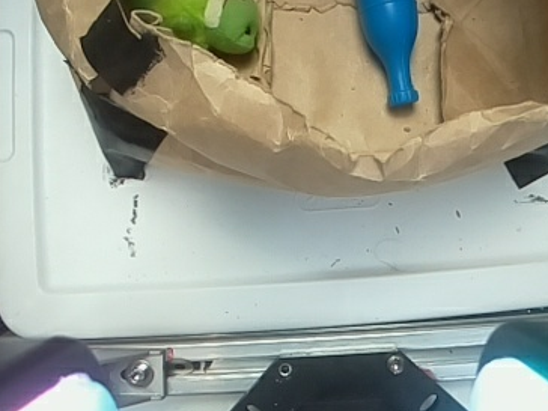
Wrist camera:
**What's the depth to the point at 348,247 (inches)?**
11 inches

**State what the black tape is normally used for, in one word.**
Sticking

**The point at 306,286: more than 20 inches from the lens or not? Return a boolean.**
false

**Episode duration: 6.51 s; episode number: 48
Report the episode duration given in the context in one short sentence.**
The episode duration is 6.51 s.

**Who's farther from the camera here, the paper bag at 316,142 or the point at 109,297?**
the point at 109,297

**is the point at 6,313 further away than 6 inches from cam
Return a boolean.**
true

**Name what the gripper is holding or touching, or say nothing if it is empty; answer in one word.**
Nothing

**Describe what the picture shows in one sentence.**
A crumpled brown paper container with black tape on it holds a bright green object and a blue bottle-shaped object, resting on a white plastic surface with a metal rail and dark gripper parts in the foreground.

